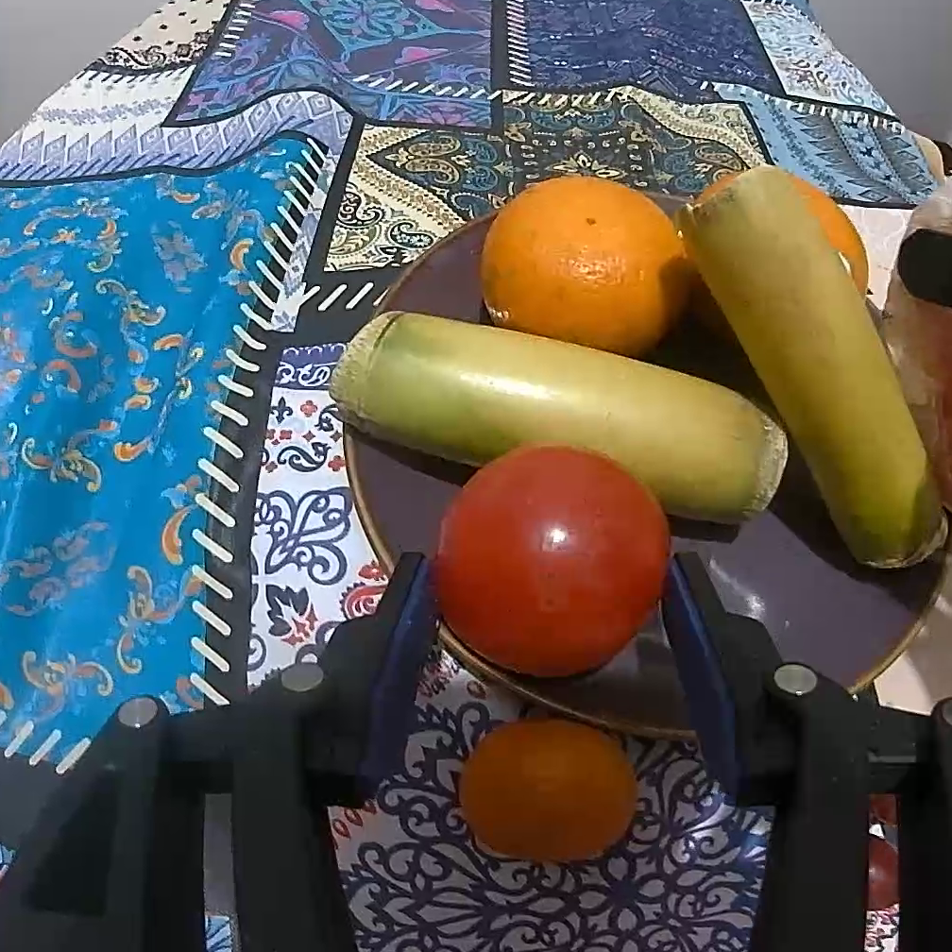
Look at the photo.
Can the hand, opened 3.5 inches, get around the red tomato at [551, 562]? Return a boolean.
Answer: true
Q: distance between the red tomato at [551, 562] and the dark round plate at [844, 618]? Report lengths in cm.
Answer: 9 centimeters
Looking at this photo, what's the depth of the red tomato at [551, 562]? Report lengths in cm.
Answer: 10 centimeters
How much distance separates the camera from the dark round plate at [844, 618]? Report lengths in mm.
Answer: 139 millimeters
